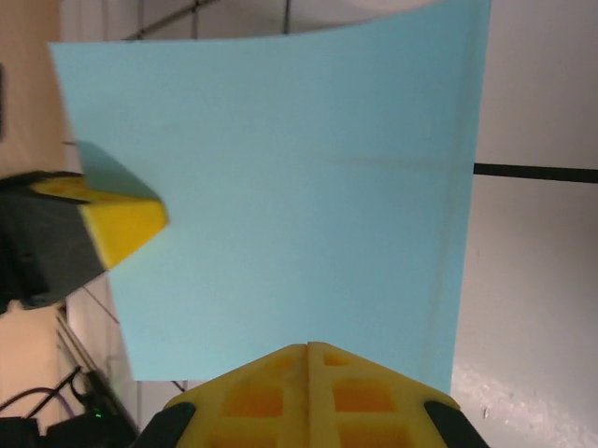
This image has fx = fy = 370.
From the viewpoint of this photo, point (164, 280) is 20.9 cm away.
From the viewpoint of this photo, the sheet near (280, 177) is 19.3 cm away.
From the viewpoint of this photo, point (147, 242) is 20.2 cm away.
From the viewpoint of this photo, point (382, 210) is 15.8 cm away.
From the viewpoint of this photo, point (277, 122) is 18.8 cm away.
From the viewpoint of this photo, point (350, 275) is 17.3 cm away.
